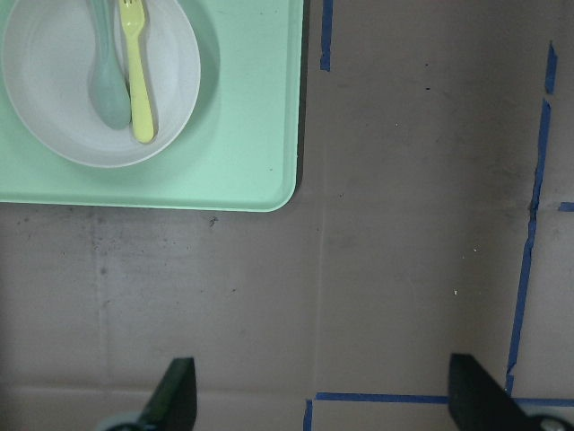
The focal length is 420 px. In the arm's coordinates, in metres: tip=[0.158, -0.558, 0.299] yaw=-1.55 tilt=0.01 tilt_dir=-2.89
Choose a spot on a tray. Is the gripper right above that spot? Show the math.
Tray: at (242, 136)
Spot straight below the gripper: (301, 237)
Gap right in the image ≈ -0.061 m
Gap up in the image ≈ 0.112 m
Image right, in the arm's axes = (cos(yaw), sin(yaw)) = (cos(-1.55), sin(-1.55)) = (0.021, -1.000)
Image up, in the arm's axes = (-sin(yaw), cos(yaw)) = (1.000, 0.021)
Move = gap right · image right + gap up · image up = -0.061 · (0.021, -1.000) + 0.112 · (1.000, 0.021) = (0.111, 0.063) m
Goal = tip + move = (0.158, -0.558) + (0.111, 0.063) = (0.269, -0.495) m
Length of the move = √(0.111² + 0.063²) = 0.128 m
Lined up (within 0.02 m)? 0.128 ≥ 0.02, so no
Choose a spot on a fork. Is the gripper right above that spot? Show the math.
Fork: at (134, 82)
Spot straight below the gripper: (301, 237)
Gap right in the image ≈ -0.167 m
Gap up in the image ≈ 0.168 m
Image right, in the arm's axes = (cos(yaw), sin(yaw)) = (cos(-1.55), sin(-1.55)) = (0.021, -1.000)
Image up, in the arm's axes = (-sin(yaw), cos(yaw)) = (1.000, 0.021)
Move = gap right · image right + gap up · image up = -0.167 · (0.021, -1.000) + 0.168 · (1.000, 0.021) = (0.164, 0.171) m
Goal = tip + move = (0.158, -0.558) + (0.164, 0.171) = (0.322, -0.387) m
Length of the move = √(0.164² + 0.171²) = 0.237 m
Lined up (within 0.02 m)? 0.237 ≥ 0.02, so no
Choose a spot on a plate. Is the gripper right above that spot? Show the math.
Plate: at (55, 99)
Spot straight below the gripper: (301, 237)
Gap right in the image ≈ -0.256 m
Gap up in the image ≈ 0.155 m
Image right, in the arm's axes = (cos(yaw), sin(yaw)) = (cos(-1.55), sin(-1.55)) = (0.021, -1.000)
Image up, in the arm's axes = (-sin(yaw), cos(yaw)) = (1.000, 0.021)
Move = gap right · image right + gap up · image up = -0.256 · (0.021, -1.000) + 0.155 · (1.000, 0.021) = (0.150, 0.259) m
Goal = tip + move = (0.158, -0.558) + (0.150, 0.259) = (0.308, -0.299) m
Length of the move = √(0.150² + 0.259²) = 0.299 m
Lined up (within 0.02 m)? 0.299 ≥ 0.02, so no
